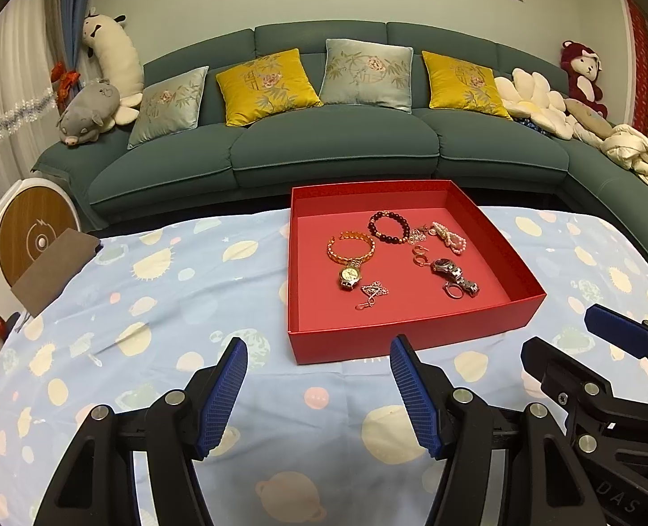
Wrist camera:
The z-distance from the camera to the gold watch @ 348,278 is 28.2 cm.
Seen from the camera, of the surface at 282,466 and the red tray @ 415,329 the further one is the red tray @ 415,329.
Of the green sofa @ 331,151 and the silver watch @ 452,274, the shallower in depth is the silver watch.
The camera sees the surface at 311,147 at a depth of 82.2 cm.
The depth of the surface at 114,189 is 84.0 cm.
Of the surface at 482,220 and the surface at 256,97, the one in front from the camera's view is the surface at 482,220.
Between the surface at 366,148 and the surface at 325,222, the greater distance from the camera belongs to the surface at 366,148.
